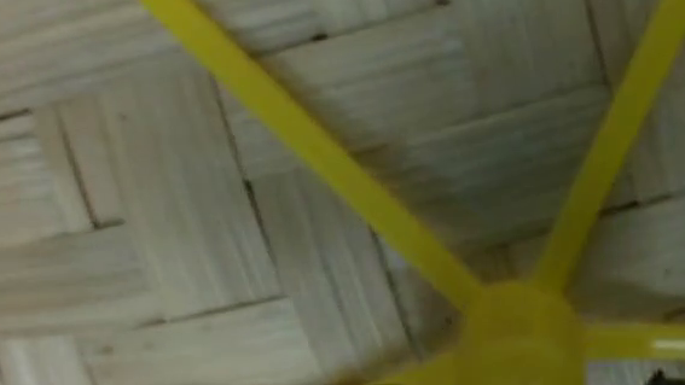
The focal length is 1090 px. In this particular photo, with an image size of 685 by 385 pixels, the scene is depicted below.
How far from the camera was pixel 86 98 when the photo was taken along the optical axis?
134 mm

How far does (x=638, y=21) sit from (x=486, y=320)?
0.039 metres

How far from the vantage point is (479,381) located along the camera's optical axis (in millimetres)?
125

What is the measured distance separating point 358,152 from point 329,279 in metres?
0.016

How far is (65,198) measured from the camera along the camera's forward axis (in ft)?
0.457

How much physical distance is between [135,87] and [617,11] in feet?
0.186

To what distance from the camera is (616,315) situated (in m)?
0.135

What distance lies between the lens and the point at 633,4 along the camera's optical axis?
12.1 centimetres

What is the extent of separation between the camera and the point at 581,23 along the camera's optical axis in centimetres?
12.2

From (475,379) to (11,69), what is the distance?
0.213 feet

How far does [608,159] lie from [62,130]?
6.5 centimetres

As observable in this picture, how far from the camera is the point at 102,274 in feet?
0.463

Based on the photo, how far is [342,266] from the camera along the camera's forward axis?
0.134 m

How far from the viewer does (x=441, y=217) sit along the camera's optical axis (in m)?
0.133

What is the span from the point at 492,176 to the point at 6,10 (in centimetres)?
5.9

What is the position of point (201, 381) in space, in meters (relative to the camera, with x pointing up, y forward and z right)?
(-0.024, 0.142, -0.018)

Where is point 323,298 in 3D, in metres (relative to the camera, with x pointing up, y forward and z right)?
(-0.013, 0.135, -0.002)

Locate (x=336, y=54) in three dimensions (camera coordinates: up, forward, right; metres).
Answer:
(0.016, 0.127, -0.001)
